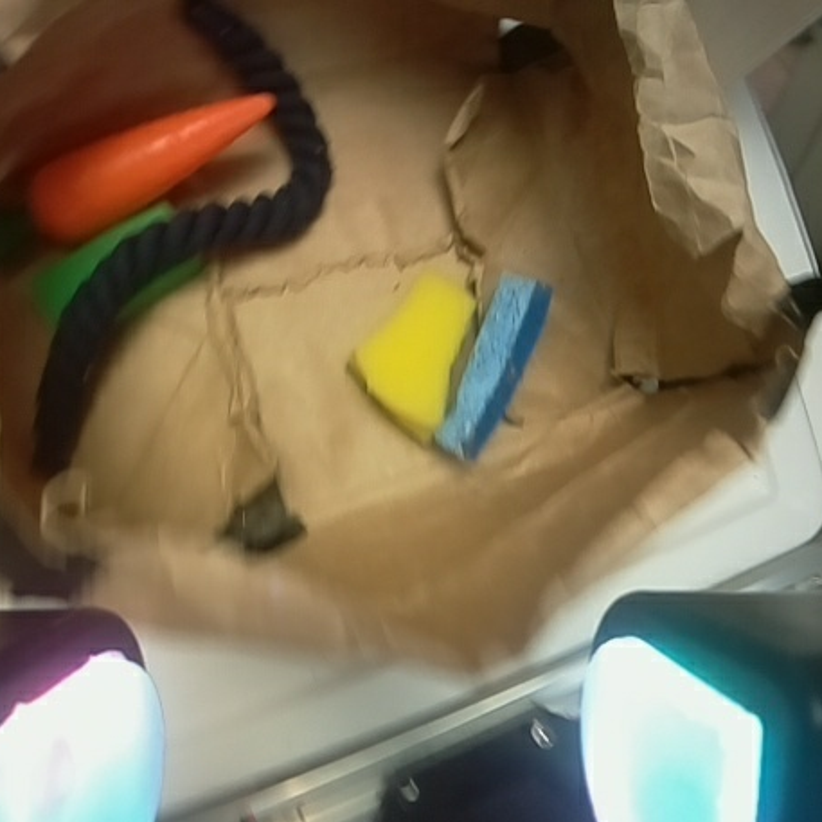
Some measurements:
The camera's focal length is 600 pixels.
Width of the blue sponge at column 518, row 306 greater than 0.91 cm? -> yes
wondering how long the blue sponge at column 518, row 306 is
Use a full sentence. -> The real-world length of the blue sponge at column 518, row 306 comes to approximately 7.2 cm.
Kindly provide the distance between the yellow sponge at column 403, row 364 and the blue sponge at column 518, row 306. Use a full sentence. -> The blue sponge at column 518, row 306 lies at a distance from the yellow sponge at column 403, row 364 of about 4.8 cm.
